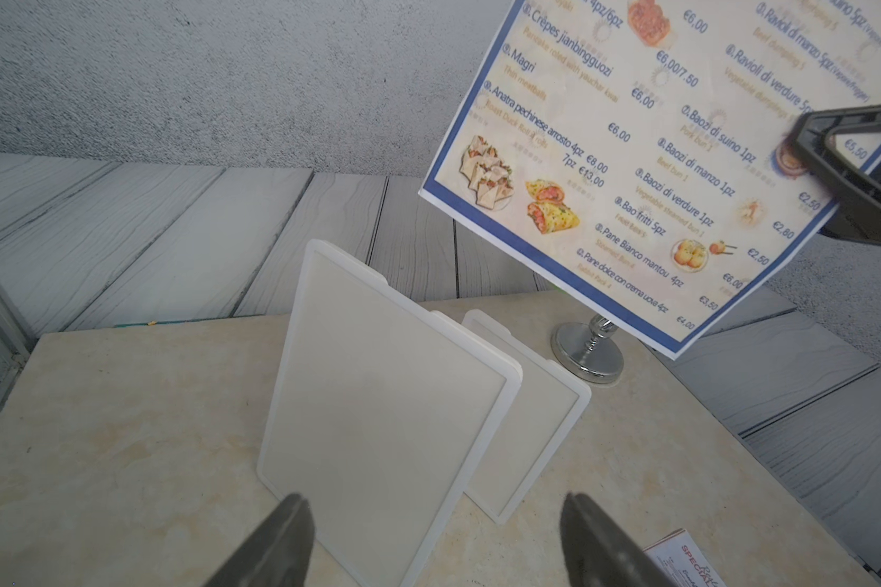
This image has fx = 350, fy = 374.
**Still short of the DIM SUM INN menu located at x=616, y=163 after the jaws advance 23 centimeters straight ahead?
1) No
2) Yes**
1)

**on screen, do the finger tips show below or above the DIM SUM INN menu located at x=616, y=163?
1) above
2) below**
2)

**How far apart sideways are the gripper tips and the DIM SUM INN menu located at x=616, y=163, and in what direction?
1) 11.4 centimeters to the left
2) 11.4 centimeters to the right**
2)

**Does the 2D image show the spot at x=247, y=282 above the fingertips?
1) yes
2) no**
1)

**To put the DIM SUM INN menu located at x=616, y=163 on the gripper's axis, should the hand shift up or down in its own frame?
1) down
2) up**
2)

